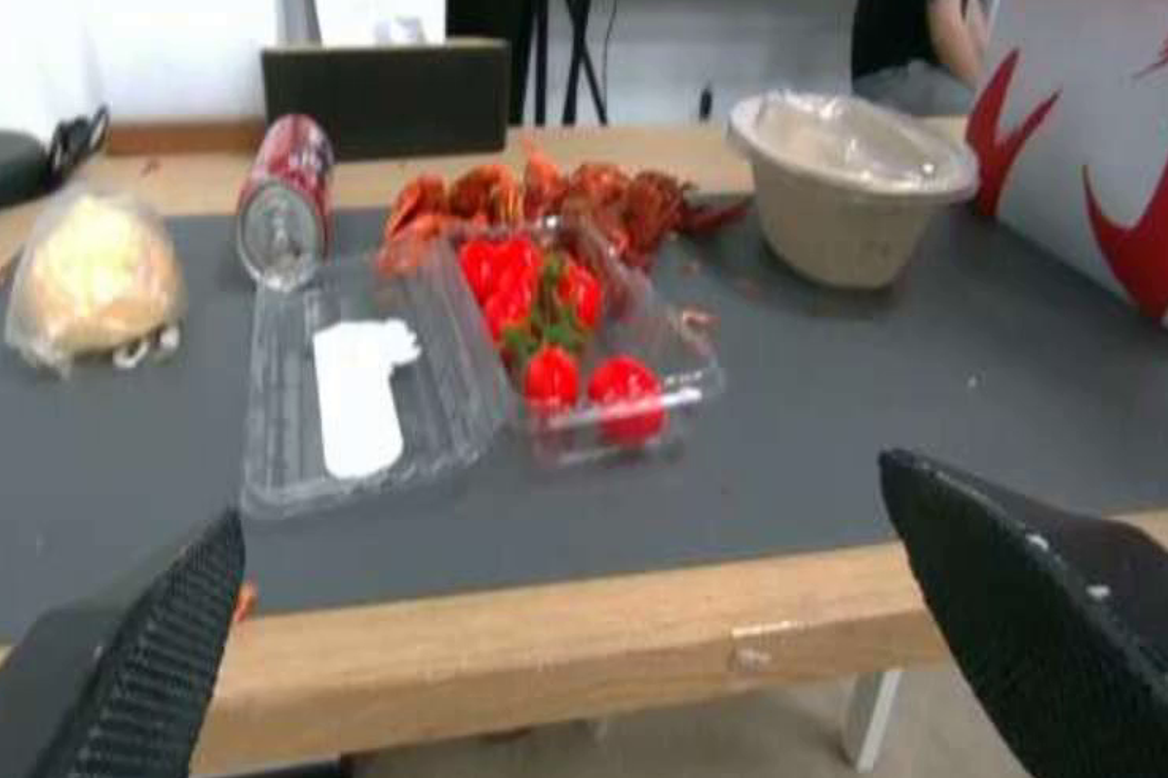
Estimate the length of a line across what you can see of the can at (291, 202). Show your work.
Actual size: about 5.3 cm
Opposite edges: (238, 200), (326, 204)
Apparent size = sqrt((326 - 238)^2 + (204 - 200)^2) = 88 px
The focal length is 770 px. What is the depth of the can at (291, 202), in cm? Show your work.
Depth = focal length * actual size / apparent size = 770 * 5.3 / 88 = 46.4 cm
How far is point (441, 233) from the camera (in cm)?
47.9
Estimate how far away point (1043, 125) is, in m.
0.544
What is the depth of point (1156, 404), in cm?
38.9
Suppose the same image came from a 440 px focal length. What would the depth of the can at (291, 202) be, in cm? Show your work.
Depth = focal length * actual size / apparent size = 440 * 5.3 / 88 = 26.5 cm
